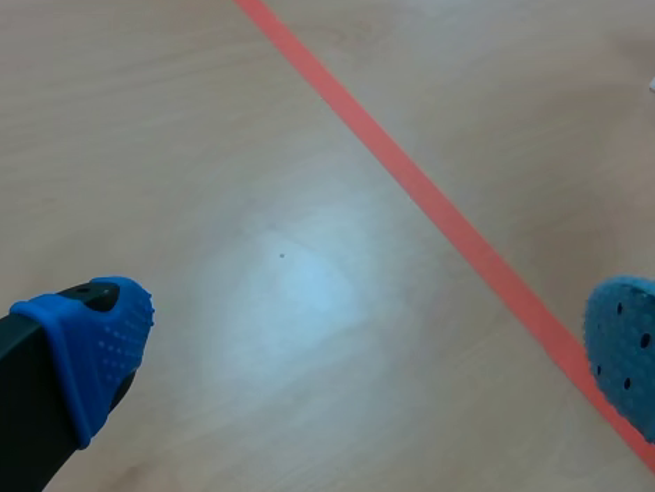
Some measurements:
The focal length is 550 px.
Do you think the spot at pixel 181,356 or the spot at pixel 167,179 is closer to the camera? spot at pixel 181,356
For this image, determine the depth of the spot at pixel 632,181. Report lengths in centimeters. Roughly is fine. 36
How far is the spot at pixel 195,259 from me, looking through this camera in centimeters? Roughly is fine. 28
